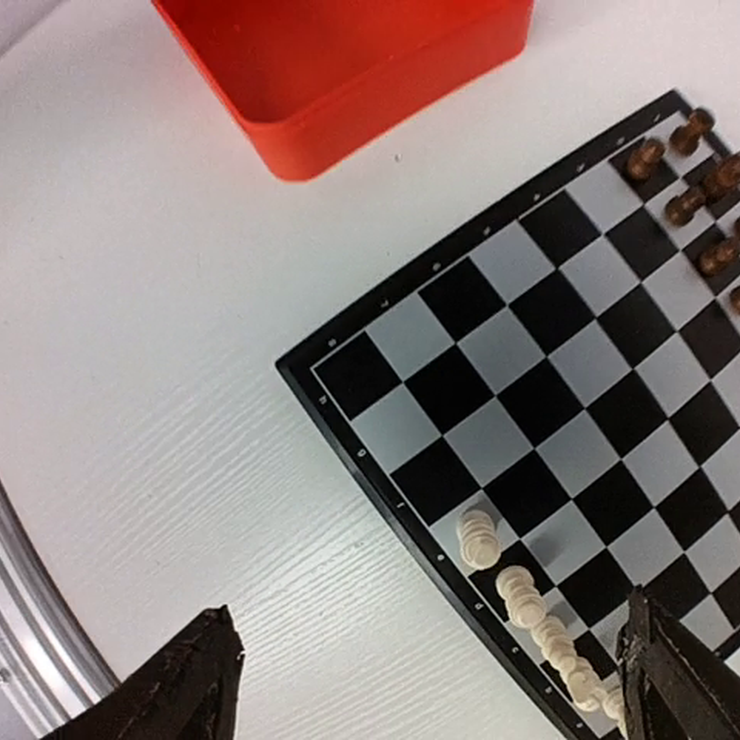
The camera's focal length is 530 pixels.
1. Tell me: right or left, which direction moves the gripper toward the board seen at column 549, row 376?
(A) left
(B) right
(B)
2. From the camera's perspective, does the orange tray seen at column 315, row 76 sit right or left of the hand?
(A) left
(B) right
(A)
3. Based on this camera view, which vertical direction (down or up) increases the gripper's clearance from the orange tray seen at column 315, row 76?
(A) down
(B) up
(A)
4. Vertical direction only, in the image: which way is the orange tray seen at column 315, row 76 from the board seen at column 549, row 376, up or down?
(A) down
(B) up
(B)
